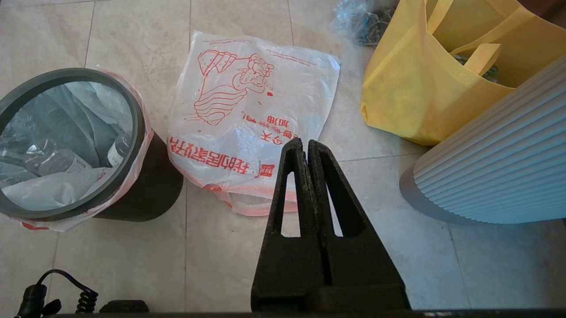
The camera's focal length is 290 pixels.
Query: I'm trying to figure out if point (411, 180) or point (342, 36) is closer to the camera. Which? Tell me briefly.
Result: point (411, 180)
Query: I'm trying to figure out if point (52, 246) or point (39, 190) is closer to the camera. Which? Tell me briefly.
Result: point (39, 190)
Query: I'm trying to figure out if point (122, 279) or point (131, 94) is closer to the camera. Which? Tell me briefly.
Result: point (131, 94)
